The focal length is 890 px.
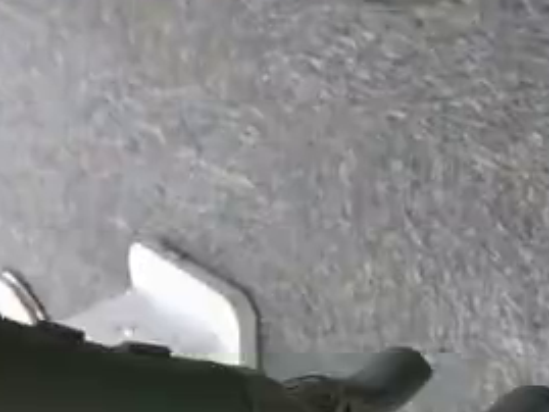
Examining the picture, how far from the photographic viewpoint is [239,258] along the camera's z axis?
1.086 metres

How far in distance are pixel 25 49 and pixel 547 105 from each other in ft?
3.212

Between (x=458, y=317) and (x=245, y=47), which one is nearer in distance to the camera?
(x=458, y=317)

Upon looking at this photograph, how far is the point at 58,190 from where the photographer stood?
1480mm

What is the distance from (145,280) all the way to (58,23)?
38.1 cm

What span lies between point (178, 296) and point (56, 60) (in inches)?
16.60

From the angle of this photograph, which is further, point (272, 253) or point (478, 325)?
point (272, 253)

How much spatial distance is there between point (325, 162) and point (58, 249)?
2.453ft

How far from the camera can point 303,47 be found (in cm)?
89.9

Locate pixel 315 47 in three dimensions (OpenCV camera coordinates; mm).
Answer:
(43, -151, 883)

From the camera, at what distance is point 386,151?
0.828 meters

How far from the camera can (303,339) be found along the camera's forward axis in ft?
3.312

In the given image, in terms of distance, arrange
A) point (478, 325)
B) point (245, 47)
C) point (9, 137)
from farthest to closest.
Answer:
point (9, 137), point (245, 47), point (478, 325)

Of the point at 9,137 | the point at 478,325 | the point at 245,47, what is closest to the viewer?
the point at 478,325

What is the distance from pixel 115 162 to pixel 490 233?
682mm

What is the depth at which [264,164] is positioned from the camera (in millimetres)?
999

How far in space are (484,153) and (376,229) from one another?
172 mm

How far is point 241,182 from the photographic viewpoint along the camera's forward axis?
41.10 inches

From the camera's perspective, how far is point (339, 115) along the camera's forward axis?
874mm

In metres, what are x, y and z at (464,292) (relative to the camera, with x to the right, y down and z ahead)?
(0.168, 0.077, 0.777)

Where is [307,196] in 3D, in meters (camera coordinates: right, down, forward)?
(0.037, -0.009, 0.945)

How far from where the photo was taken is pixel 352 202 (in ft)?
2.907
